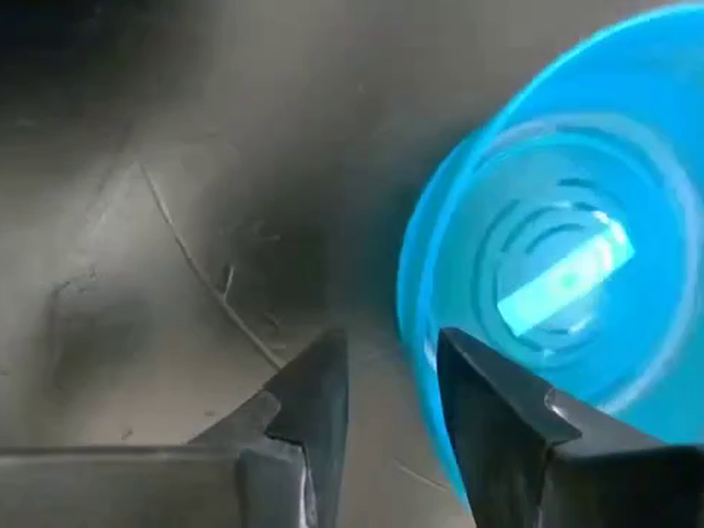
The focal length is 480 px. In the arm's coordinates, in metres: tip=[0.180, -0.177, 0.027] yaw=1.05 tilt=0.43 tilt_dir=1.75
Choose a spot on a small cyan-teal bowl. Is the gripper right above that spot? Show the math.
Small cyan-teal bowl: at (596, 251)
Going straight down, the gripper lands at: (349, 326)
Offset right in the picture ≈ 0.074 m
Offset up in the picture ≈ 0.022 m
Picture right, in the arm's axes = (cos(yaw), sin(yaw)) = (cos(1.05), sin(1.05)) = (0.498, 0.867)
Picture up, in the arm's axes = (-sin(yaw), cos(yaw)) = (-0.867, 0.498)
Move = offset right × picture right + offset up × picture up = 0.074 × (0.498, 0.867) + 0.022 × (-0.867, 0.498) = (0.018, 0.075) m
Target = tip + move = (0.180, -0.177) + (0.018, 0.075) = (0.198, -0.102) m
Length of the move = √(0.018² + 0.075²) = 0.077 m
Lined up (within 0.02 m)? 0.077 ≥ 0.02, so no
